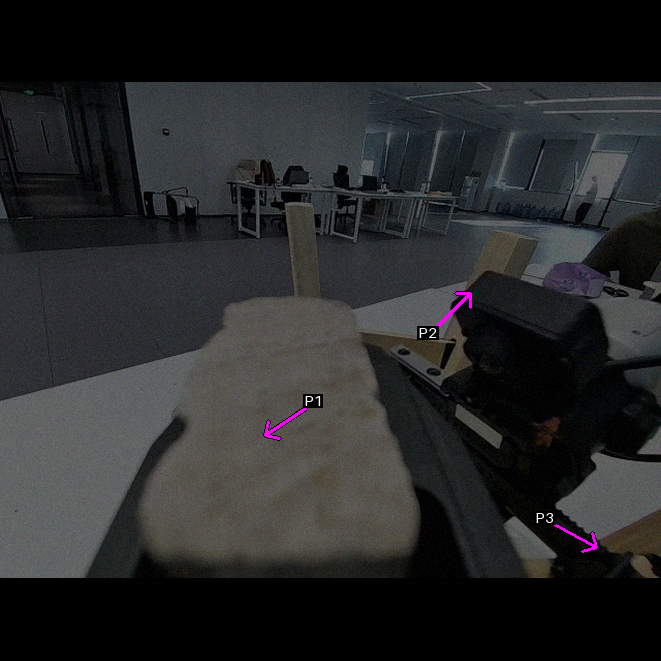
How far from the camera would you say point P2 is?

13.3 cm

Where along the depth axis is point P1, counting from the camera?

6.1 cm

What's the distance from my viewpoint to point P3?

12.2 cm

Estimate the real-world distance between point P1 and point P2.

11.0 cm

